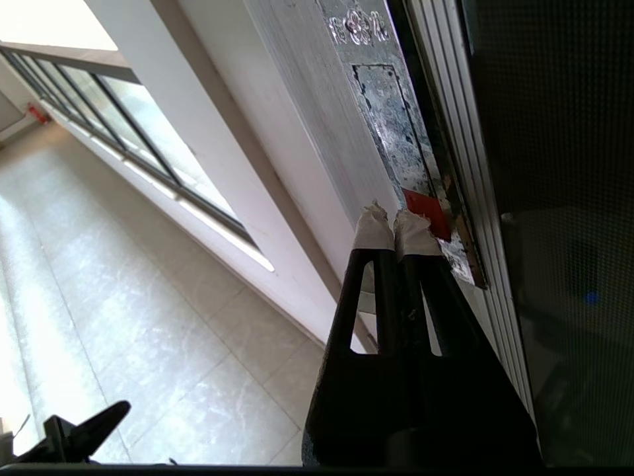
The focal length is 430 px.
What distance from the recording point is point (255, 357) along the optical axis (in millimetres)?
1994

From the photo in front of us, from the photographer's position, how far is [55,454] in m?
0.57

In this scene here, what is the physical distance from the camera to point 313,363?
1.81 m

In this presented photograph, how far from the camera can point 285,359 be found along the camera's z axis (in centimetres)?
191.0

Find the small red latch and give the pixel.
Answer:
(428, 213)

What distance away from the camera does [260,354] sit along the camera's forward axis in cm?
199.5

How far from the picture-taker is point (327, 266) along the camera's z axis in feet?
3.43
